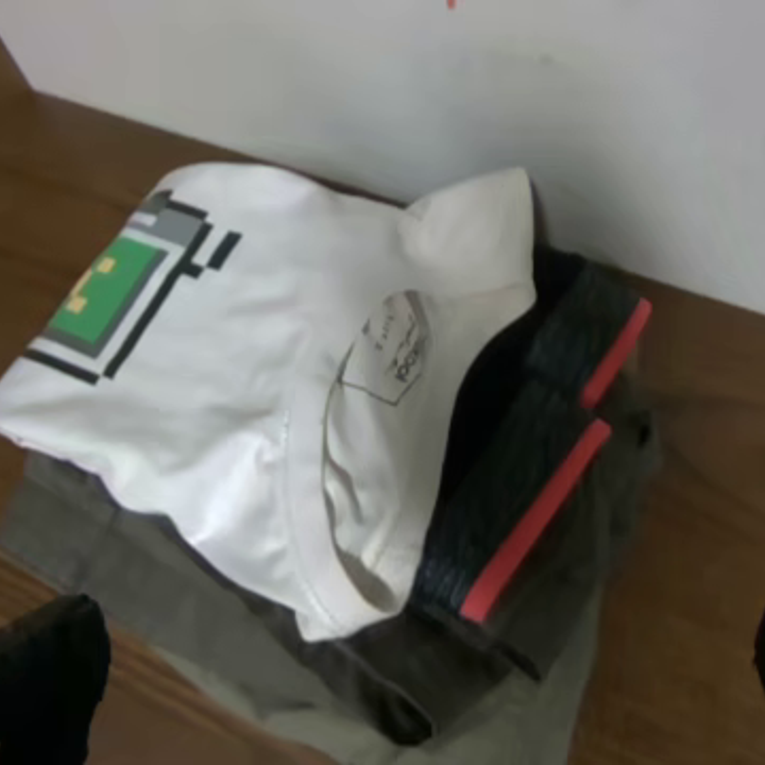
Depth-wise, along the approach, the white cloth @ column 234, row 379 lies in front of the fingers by 21.5 cm.
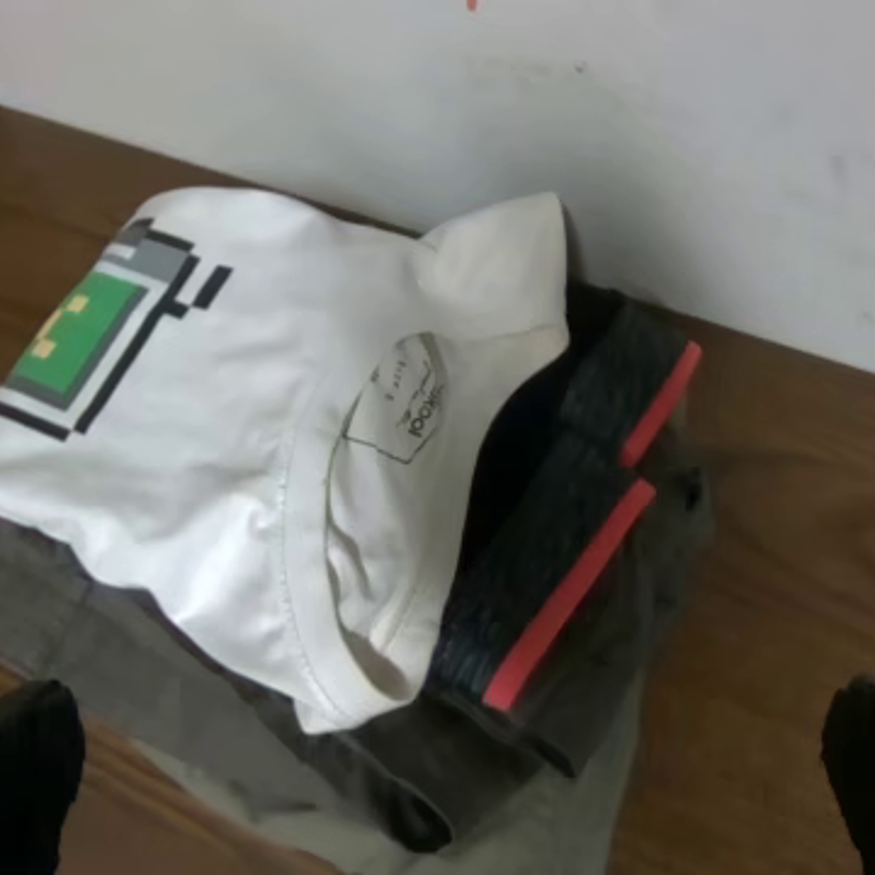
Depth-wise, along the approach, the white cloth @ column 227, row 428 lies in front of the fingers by 21.7 cm.
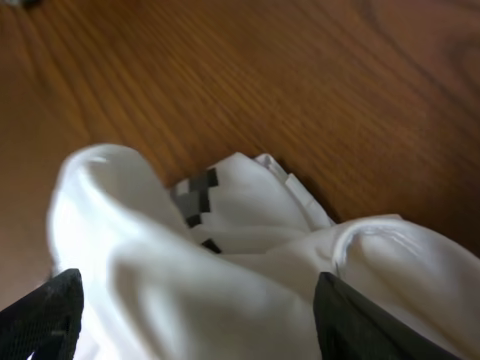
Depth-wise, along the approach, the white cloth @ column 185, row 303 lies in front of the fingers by 6.7 cm.
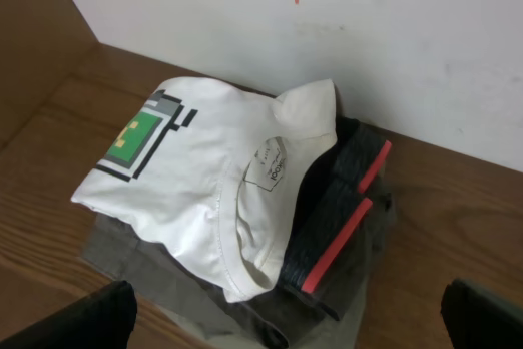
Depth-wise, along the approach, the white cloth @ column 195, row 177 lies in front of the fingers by 21.7 cm.
